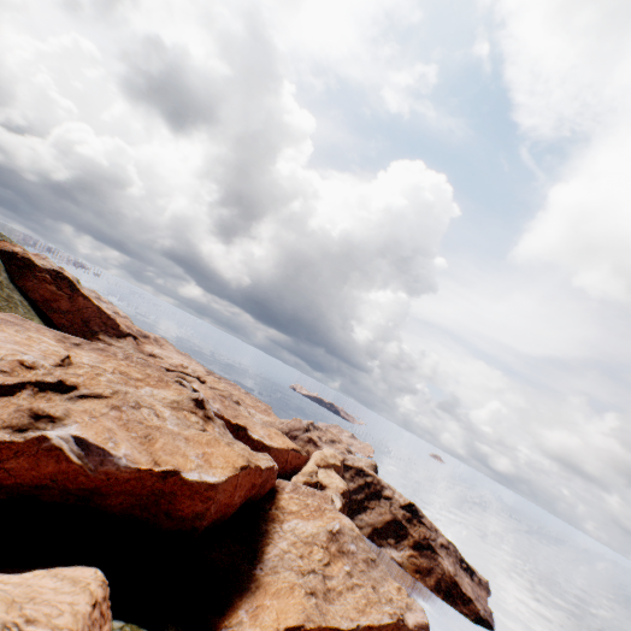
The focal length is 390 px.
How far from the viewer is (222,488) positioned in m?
38.4

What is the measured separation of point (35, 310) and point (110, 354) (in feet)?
49.8

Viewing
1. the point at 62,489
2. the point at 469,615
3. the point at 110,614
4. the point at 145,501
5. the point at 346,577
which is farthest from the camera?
the point at 469,615

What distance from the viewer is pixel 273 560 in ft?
139

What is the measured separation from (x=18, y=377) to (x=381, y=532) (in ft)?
217

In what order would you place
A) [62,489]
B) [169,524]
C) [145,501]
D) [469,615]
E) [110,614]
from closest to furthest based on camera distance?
[110,614]
[62,489]
[145,501]
[169,524]
[469,615]

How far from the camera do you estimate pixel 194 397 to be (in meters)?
58.2

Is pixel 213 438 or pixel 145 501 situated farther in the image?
pixel 213 438

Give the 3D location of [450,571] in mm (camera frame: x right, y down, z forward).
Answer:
(24016, 45366, 68393)

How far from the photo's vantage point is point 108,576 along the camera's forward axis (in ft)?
96.5

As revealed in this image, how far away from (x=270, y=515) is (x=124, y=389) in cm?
2583

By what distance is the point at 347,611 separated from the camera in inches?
1483

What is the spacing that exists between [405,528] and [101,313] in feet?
231

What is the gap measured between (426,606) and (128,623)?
51349mm

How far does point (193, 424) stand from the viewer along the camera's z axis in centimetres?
5232

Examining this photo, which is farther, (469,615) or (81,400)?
(469,615)

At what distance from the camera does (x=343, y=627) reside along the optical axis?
114ft

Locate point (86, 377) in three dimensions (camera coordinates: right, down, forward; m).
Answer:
(-24.47, 6.67, 41.74)

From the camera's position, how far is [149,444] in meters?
39.0

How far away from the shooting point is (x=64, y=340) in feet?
180

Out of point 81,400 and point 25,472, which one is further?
point 81,400

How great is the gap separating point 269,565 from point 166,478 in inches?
637

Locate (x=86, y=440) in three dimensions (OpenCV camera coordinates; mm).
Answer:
(-17873, 9758, 30558)
